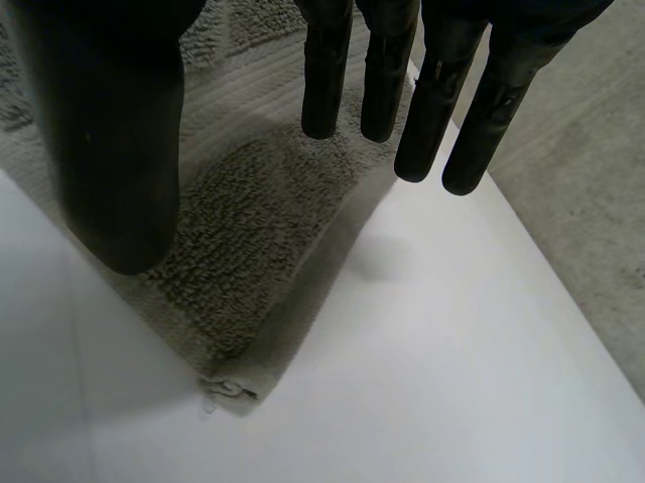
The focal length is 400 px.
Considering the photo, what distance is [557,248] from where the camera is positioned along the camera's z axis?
507 millimetres

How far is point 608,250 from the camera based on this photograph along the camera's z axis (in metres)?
0.471

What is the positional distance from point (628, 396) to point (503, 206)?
251mm

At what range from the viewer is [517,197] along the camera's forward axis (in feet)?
1.782

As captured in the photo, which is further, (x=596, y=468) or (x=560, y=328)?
(x=560, y=328)

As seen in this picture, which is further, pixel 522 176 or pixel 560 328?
pixel 522 176

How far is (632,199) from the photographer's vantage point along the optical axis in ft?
1.501

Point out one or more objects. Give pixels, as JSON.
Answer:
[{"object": "towel", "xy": [242, 231]}]

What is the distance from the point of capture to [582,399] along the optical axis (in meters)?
0.350

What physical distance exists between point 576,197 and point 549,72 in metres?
0.172

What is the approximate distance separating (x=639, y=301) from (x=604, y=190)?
0.441ft

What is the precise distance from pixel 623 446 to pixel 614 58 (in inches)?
16.95

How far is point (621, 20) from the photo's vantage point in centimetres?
47.2

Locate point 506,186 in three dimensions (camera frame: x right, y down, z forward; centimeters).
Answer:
(26.2, -7.2, 55.2)

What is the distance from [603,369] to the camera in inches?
16.63

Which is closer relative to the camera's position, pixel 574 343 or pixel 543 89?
pixel 574 343

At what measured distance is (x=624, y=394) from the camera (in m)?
0.418

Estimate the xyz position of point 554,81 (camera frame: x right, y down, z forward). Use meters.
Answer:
(0.310, -0.207, 0.518)
